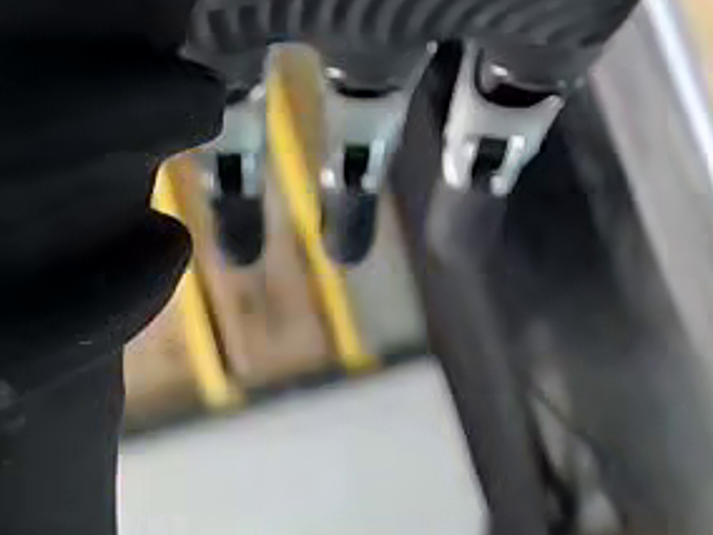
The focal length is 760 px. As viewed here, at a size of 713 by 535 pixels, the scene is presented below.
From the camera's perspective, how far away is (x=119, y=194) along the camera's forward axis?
6.3cm

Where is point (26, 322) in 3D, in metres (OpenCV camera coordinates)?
(-0.026, 0.004, 0.056)

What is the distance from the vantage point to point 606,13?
3.87 inches

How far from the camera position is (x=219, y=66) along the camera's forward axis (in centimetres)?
9.8

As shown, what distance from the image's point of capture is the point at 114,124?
0.188 ft

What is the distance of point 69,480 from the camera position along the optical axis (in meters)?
0.067

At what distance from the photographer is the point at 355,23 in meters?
0.090

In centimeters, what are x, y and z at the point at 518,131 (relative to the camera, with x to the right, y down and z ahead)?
(2.9, -2.4, 14.7)

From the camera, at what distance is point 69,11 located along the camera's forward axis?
0.052 meters

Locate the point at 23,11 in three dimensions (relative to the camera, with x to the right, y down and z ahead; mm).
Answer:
(-22, -17, 50)

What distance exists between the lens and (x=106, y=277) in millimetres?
63

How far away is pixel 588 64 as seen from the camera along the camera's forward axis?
118 mm
